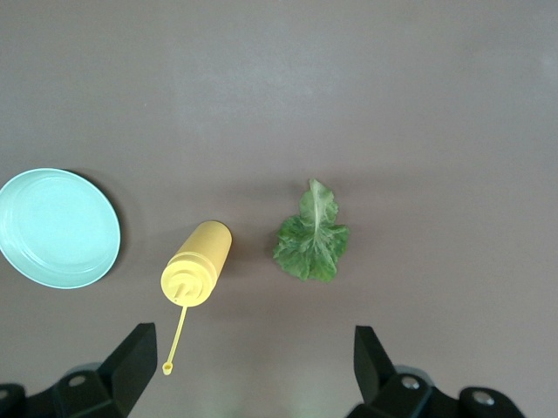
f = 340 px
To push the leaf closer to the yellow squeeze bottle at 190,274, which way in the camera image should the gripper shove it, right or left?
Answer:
left
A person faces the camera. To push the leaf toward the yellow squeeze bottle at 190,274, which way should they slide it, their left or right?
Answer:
right
